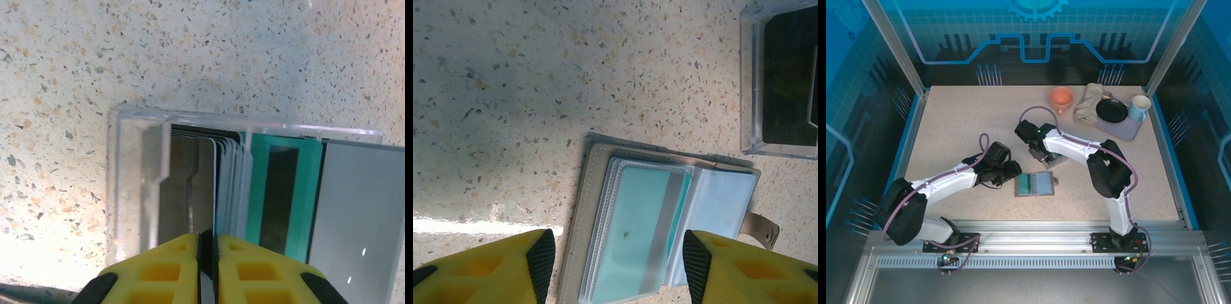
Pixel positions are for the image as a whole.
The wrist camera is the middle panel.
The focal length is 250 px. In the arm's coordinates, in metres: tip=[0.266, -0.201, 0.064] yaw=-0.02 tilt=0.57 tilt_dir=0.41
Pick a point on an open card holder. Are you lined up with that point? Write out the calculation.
Open card holder: at (582, 210)
Spot straight below the gripper: (571, 191)
Error right in the image ≈ 0.003 m
Error up in the image ≈ -0.009 m
Image right, in the arm's axes = (cos(yaw), sin(yaw)) = (cos(-0.02), sin(-0.02)) = (1.000, -0.020)
Image up, in the arm's axes = (-sin(yaw), cos(yaw)) = (0.020, 1.000)
Move = error right · image right + error up · image up = 0.003 · (1.000, -0.020) + (-0.009) · (0.020, 1.000) = (0.003, -0.009) m
Goal = tip + move = (0.266, -0.201) + (0.003, -0.009) = (0.269, -0.210) m
Length of the move = √(0.003² + (-0.009)²) = 0.009 m
Lined up (within 0.02 m)? 0.009 < 0.02, so yes
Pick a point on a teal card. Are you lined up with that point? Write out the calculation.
Teal card: at (640, 235)
Spot straight below the gripper: (571, 191)
Error right in the image ≈ 0.039 m
Error up in the image ≈ -0.031 m
Image right, in the arm's axes = (cos(yaw), sin(yaw)) = (cos(-0.02), sin(-0.02)) = (1.000, -0.020)
Image up, in the arm's axes = (-sin(yaw), cos(yaw)) = (0.020, 1.000)
Move = error right · image right + error up · image up = 0.039 · (1.000, -0.020) + (-0.031) · (0.020, 1.000) = (0.038, -0.032) m
Goal = tip + move = (0.266, -0.201) + (0.038, -0.032) = (0.304, -0.233) m
Length of the move = √(0.038² + (-0.032)²) = 0.050 m
Lined up (within 0.02 m)? 0.050 ≥ 0.02, so no
